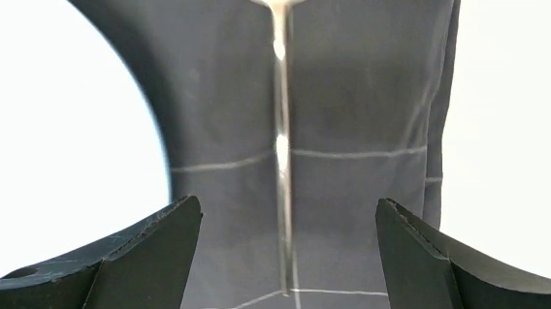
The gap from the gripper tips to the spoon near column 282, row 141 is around 5.0 centimetres.
